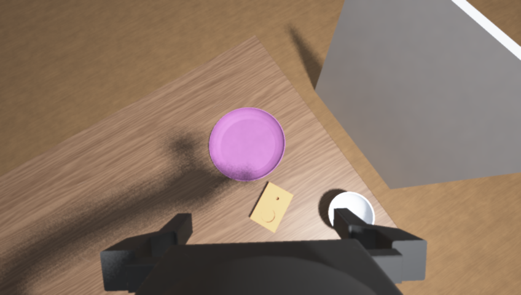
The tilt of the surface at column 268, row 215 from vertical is 90 deg.
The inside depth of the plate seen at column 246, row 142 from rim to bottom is 1.7 cm.
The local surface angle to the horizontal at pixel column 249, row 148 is 0 deg.
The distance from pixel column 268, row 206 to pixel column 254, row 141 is 14.5 cm.
